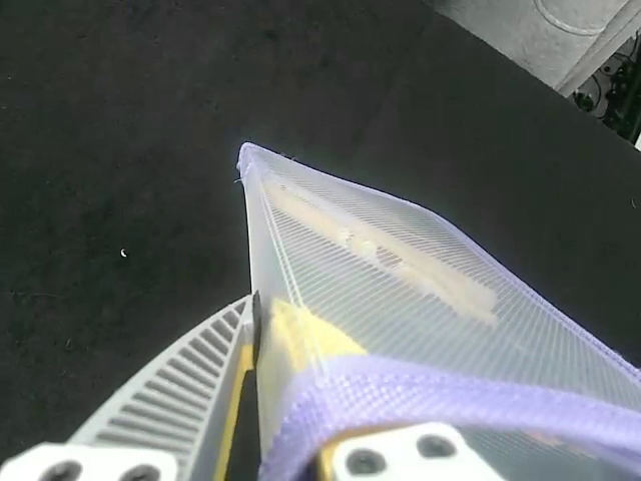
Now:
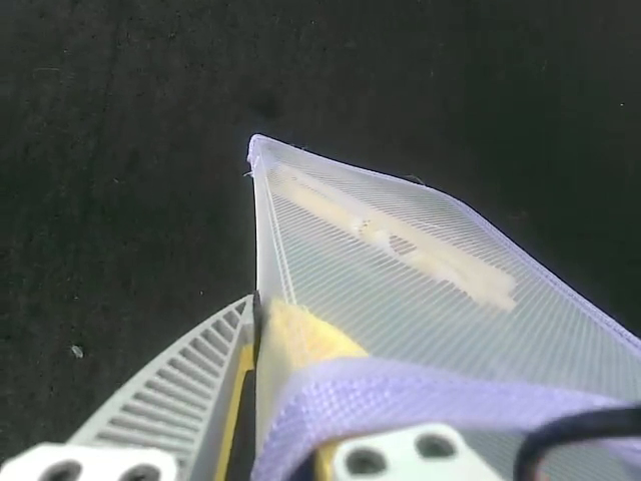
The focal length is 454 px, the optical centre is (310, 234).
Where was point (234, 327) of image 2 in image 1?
on the gripper
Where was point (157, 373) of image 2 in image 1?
on the gripper
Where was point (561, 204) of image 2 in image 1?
out of view
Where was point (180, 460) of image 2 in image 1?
on the gripper
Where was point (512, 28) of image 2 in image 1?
out of view
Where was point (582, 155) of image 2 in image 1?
out of view
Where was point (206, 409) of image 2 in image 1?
on the gripper
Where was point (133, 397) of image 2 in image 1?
on the gripper
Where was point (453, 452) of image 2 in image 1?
on the gripper
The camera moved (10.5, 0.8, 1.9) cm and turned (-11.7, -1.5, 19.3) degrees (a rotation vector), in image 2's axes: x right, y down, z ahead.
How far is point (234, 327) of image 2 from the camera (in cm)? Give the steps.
Match in image 1: it moves with the camera, so can't triangulate
Depth ~ 11.9 cm
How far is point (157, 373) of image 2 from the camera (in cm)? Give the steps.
Match in image 1: it moves with the camera, so can't triangulate
Depth ~ 9.7 cm
